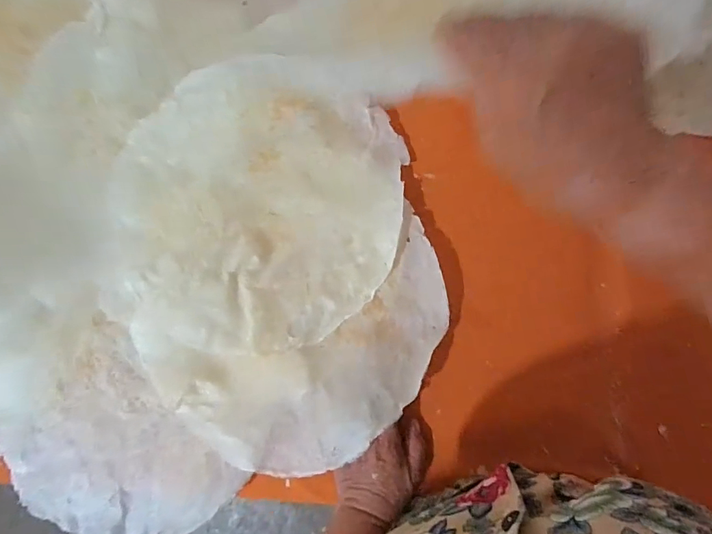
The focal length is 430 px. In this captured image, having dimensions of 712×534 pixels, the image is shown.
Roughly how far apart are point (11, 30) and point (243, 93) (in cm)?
33.5

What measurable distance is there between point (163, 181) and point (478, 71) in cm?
38.2

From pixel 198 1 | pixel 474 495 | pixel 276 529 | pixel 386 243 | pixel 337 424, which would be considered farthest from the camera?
pixel 276 529

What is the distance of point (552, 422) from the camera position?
454 millimetres

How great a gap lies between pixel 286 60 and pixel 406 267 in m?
0.292

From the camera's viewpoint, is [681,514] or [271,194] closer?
[681,514]

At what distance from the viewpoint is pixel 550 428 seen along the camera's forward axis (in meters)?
0.454

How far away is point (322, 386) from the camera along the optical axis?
46.2cm

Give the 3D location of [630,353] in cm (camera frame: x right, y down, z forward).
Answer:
(27.9, 8.8, 44.4)

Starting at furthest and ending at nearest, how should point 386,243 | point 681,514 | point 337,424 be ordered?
point 386,243
point 337,424
point 681,514

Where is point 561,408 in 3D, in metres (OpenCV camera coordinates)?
(0.214, 0.147, 0.455)

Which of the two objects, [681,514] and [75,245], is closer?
[681,514]

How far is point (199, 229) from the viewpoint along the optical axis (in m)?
0.516

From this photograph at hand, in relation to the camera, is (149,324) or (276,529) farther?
(276,529)

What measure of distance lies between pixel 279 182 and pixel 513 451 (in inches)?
15.53

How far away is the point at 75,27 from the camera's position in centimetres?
58.9

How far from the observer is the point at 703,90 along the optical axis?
47.0 cm

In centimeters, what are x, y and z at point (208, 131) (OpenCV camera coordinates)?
(-17.9, -16.4, 52.3)

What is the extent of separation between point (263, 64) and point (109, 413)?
1.488 ft

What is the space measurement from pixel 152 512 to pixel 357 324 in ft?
0.997

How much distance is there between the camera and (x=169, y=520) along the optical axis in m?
0.462

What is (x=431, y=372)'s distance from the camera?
0.476 m

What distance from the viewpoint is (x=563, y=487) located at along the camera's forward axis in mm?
307
